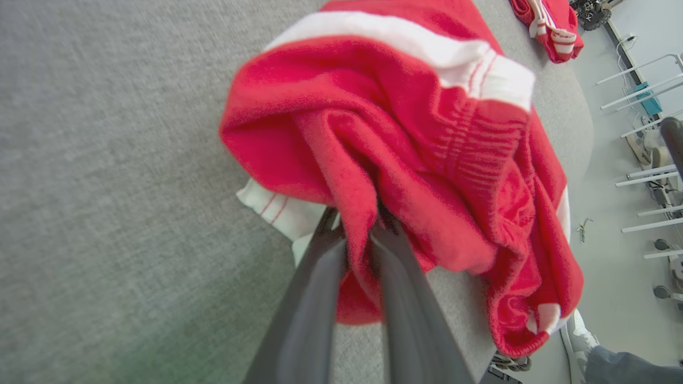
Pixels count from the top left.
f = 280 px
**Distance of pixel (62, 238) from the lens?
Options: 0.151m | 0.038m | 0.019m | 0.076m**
0.076m

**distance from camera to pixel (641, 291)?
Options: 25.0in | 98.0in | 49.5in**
49.5in

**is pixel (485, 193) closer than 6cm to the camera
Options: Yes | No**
No

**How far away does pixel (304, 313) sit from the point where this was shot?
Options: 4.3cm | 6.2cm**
6.2cm

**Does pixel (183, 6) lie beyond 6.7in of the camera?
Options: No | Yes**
No

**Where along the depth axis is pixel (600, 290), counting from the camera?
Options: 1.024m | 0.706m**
1.024m

